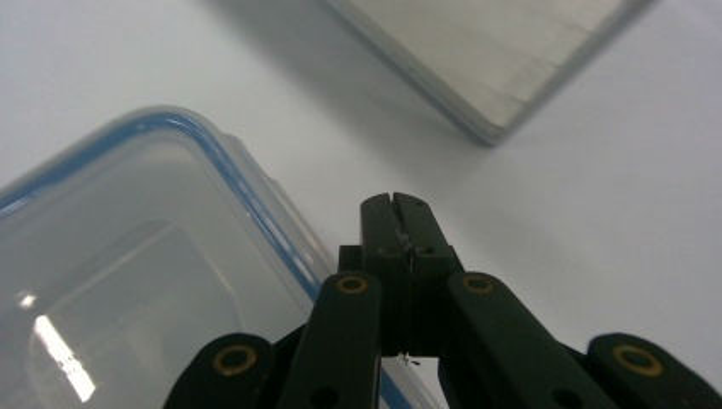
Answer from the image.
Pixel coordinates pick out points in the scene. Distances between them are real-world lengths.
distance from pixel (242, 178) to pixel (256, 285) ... 0.051 metres.
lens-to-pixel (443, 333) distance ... 0.076 metres.
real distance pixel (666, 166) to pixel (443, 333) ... 0.179 metres.
